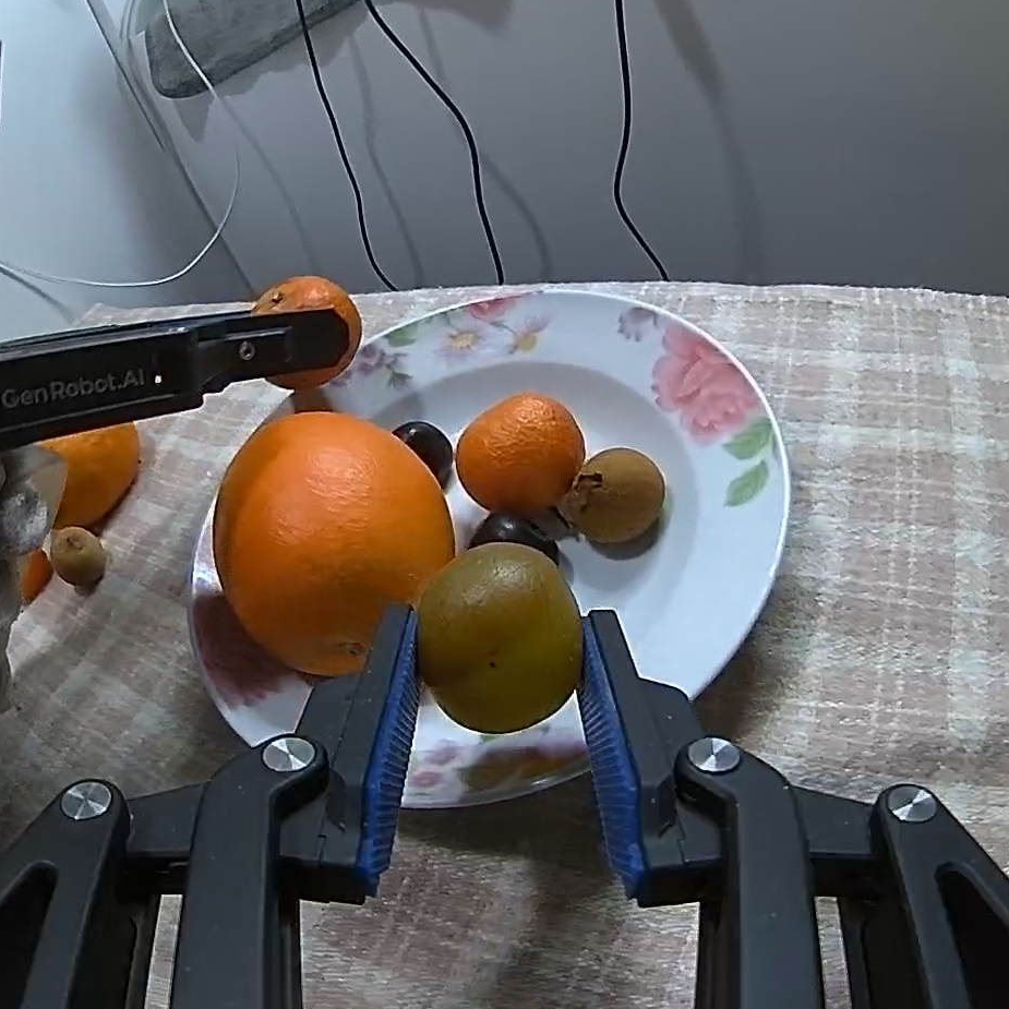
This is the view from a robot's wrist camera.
### If a sensor reports each object's distance from the lens in meters, which reading would be higher, the greenish-brown round fruit located at x=499, y=637 or the brown fruit located at x=619, y=481?
The brown fruit.

### Scanning upward from the bottom edge of the image, which of the greenish-brown round fruit located at x=499, y=637 or the brown fruit located at x=619, y=481 do you hit first?
The greenish-brown round fruit.

### Adding atmospheric haze in post, where far objects fade toward gray, which of the greenish-brown round fruit located at x=499, y=637 or the brown fruit located at x=619, y=481 would keep more of its original color?
The greenish-brown round fruit.

